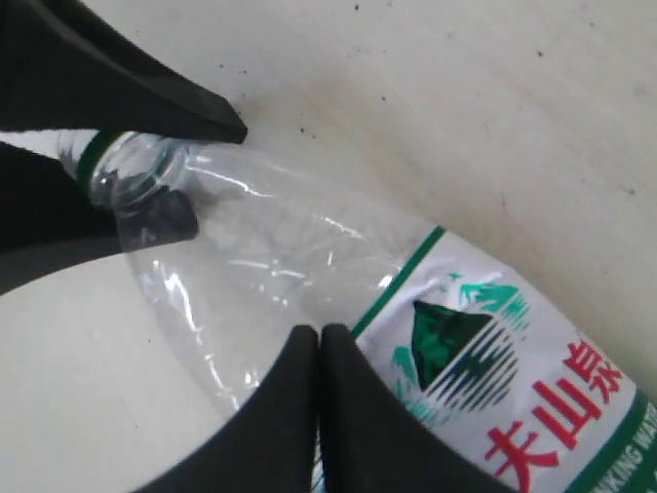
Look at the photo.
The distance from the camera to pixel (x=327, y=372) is 94 mm.
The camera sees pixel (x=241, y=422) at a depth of 76 mm.
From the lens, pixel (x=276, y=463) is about 65 mm away.
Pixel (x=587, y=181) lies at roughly 113 mm from the camera.
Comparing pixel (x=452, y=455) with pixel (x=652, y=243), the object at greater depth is pixel (x=652, y=243).
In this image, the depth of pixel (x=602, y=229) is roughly 112 mm.
